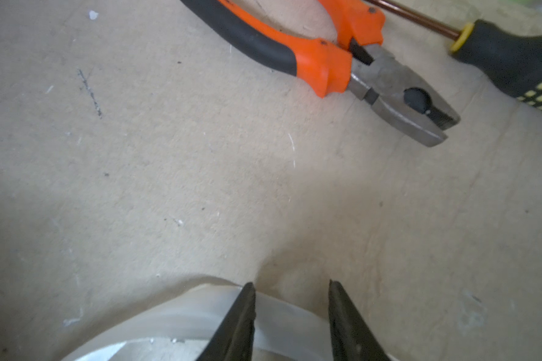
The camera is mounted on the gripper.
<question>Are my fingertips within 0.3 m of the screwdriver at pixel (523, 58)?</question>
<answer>Yes</answer>
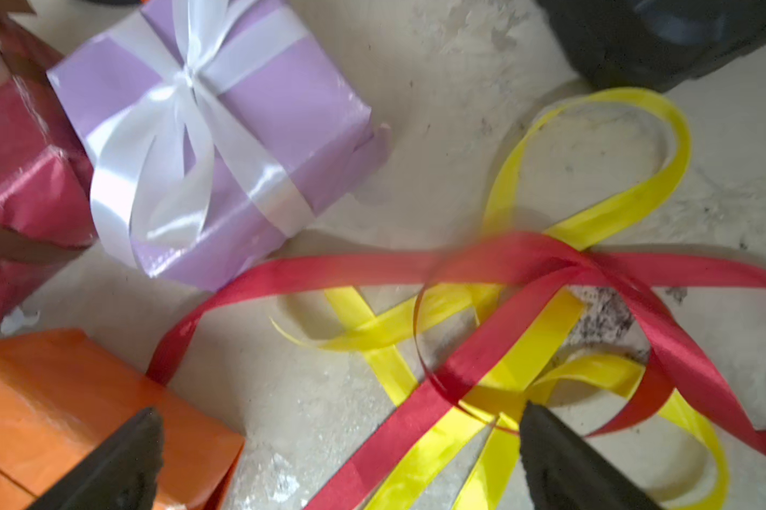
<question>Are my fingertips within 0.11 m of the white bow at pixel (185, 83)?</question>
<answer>No</answer>
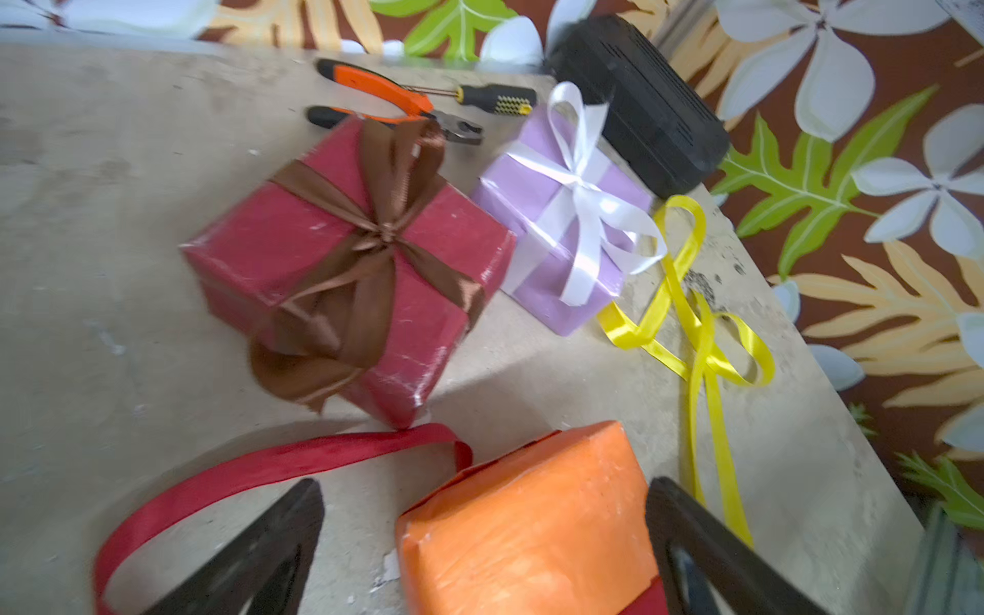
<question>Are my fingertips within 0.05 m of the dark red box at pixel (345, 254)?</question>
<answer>No</answer>
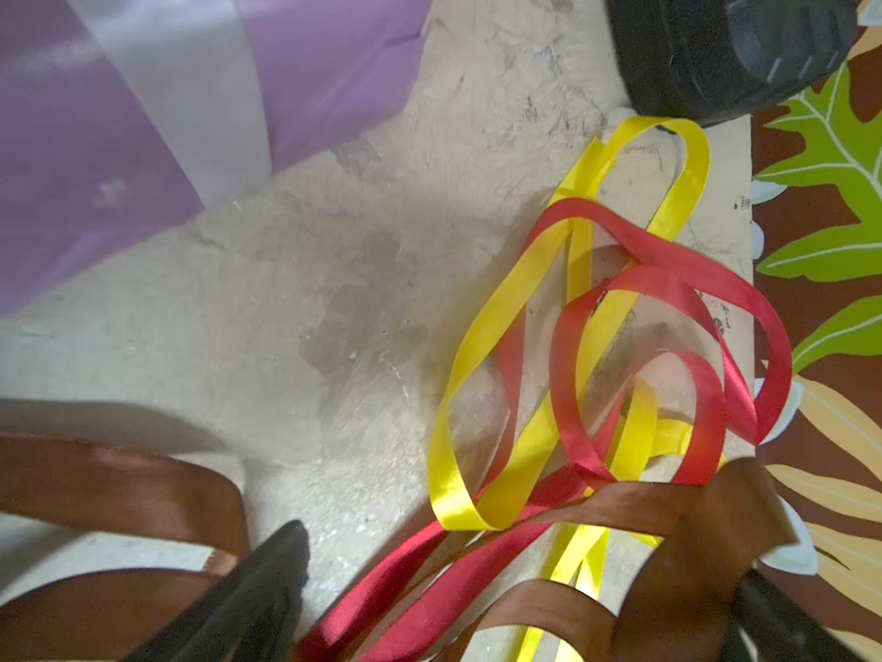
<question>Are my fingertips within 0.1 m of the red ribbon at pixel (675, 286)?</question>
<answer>No</answer>
